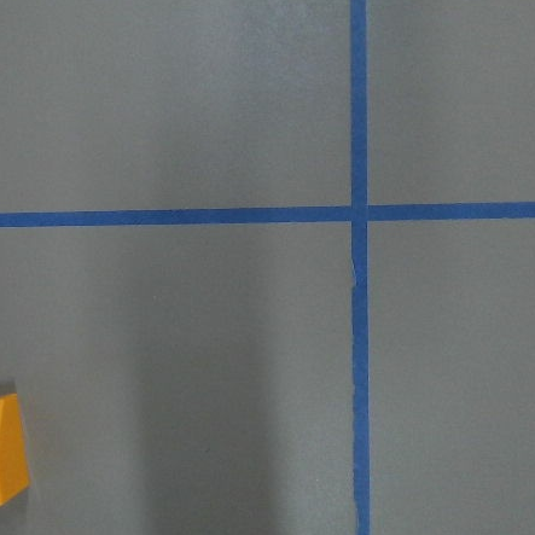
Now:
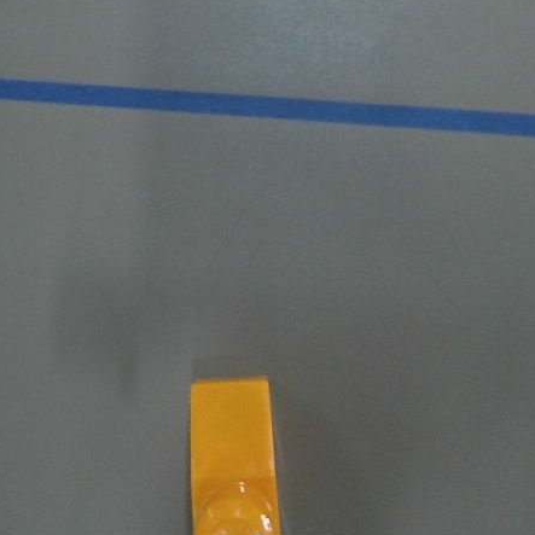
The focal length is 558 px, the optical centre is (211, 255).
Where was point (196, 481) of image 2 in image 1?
out of view
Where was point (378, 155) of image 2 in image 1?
[73, 246]
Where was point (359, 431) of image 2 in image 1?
[73, 422]
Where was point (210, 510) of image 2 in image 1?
out of view
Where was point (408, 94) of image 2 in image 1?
[89, 204]
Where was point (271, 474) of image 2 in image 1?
out of view
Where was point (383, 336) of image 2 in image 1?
[84, 362]
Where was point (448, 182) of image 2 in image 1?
[117, 260]
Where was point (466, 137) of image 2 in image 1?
[126, 229]
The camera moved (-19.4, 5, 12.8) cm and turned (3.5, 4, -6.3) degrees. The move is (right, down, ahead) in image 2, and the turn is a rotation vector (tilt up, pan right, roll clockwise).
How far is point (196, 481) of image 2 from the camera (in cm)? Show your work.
In image 1: out of view, so can't triangulate
Depth by eye ≈ 20.0 cm
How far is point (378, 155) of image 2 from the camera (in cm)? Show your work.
In image 1: (73, 246)
Lens distortion: small
Without the rotation = (73, 246) rotated by (-3.5, -4, 6.3) degrees = (31, 263)
Parallax in x = 31 - 378 = -347 px
Pixels from centre = 31 - 211 = -180 px
Depth = (focal length · move right - pixels from centre · move ahead) / parallax = (558 · (-19.4) - (-180) · 12.8) / (-347) = (-10825.2 - (-2304)) / (-347) = -8521.2 / (-347) = 24.6 cm
